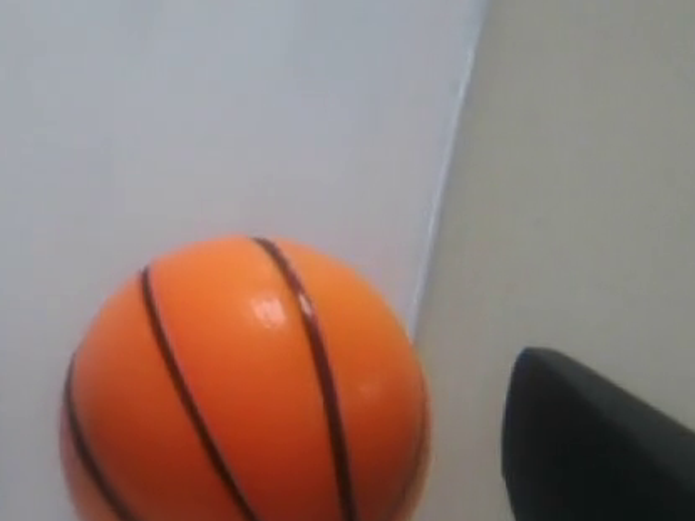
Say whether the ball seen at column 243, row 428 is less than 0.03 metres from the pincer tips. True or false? True.
